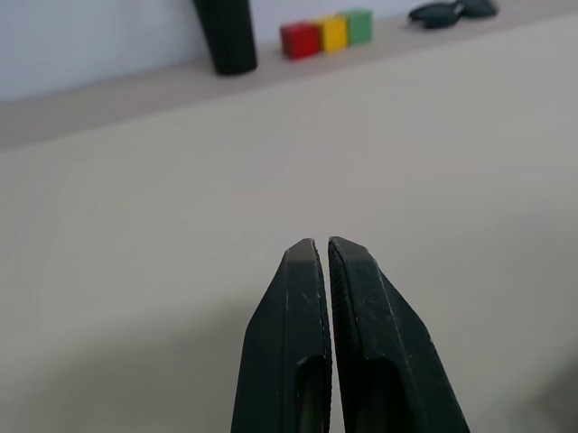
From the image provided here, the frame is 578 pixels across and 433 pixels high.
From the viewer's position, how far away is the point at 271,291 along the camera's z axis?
7.5 cm

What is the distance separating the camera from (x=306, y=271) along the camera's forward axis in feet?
0.26

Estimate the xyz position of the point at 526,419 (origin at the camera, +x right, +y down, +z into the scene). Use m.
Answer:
(0.082, 0.069, 0.120)

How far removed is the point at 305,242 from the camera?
0.304 ft

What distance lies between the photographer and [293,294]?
0.07 metres

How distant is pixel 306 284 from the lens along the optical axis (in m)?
0.07

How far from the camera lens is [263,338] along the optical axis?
0.07 m

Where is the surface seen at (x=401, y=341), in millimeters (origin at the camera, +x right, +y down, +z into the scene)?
(20, 22, 62)

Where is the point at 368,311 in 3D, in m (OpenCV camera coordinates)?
(0.015, 0.017, 0.066)

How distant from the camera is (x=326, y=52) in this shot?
0.53 meters

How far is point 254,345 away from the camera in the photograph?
6.4cm

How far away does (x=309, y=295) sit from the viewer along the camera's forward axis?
7.1 centimetres

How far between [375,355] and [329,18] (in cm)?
57.9
